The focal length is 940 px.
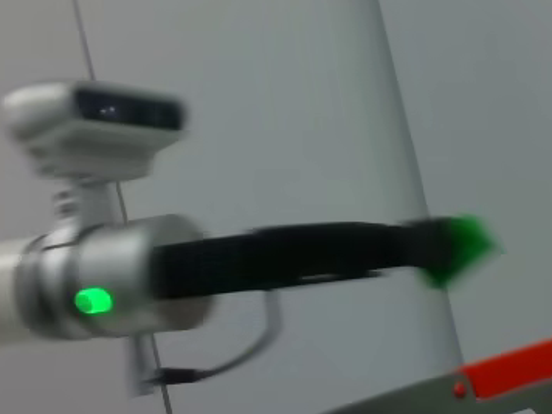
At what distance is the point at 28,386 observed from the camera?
83.2 cm

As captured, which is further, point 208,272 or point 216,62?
point 216,62

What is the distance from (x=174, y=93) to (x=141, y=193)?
0.099 m

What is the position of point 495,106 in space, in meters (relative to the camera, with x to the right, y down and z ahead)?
(0.179, -0.083, 0.755)

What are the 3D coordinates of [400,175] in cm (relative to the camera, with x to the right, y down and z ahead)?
(12.8, -3.2, 95.9)

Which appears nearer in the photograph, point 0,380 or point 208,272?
point 208,272

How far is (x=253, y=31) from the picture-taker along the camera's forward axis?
3.047 feet

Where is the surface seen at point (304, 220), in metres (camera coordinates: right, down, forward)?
(0.028, 0.014, 0.922)

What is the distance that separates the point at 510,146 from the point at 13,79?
438mm

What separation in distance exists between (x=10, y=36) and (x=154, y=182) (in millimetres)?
177

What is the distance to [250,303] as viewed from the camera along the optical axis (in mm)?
901

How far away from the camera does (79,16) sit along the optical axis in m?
0.883

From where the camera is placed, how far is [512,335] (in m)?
0.790

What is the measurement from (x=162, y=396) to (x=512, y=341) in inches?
12.56

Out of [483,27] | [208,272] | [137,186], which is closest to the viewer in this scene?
[208,272]

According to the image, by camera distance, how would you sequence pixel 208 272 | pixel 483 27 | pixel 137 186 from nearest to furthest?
pixel 208 272 < pixel 483 27 < pixel 137 186

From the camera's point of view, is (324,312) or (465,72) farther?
(324,312)

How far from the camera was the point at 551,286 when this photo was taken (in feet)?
2.379

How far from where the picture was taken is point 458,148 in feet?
2.686

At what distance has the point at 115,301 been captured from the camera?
434 millimetres

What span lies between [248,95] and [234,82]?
1.8cm

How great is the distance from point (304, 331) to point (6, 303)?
1.586 feet

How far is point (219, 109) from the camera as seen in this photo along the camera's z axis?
0.911m
